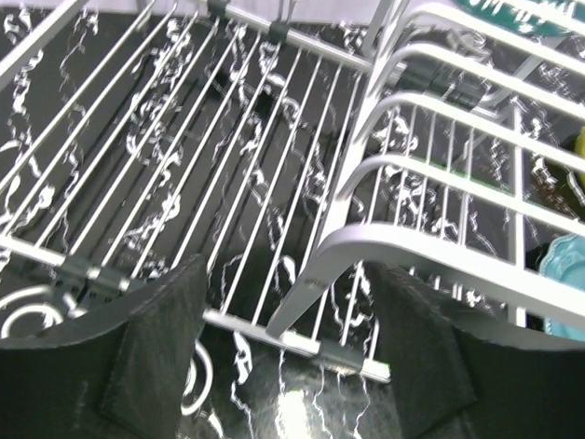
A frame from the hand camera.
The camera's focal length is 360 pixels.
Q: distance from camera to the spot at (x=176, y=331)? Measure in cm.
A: 10.4 centimeters
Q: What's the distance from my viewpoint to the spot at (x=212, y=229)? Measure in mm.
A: 339 millimeters
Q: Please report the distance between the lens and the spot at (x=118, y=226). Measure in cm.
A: 32.1 centimeters
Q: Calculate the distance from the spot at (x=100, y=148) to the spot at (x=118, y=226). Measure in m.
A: 0.086 meters
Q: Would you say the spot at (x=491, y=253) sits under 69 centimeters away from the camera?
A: yes
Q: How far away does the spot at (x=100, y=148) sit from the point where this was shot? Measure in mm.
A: 348 millimeters
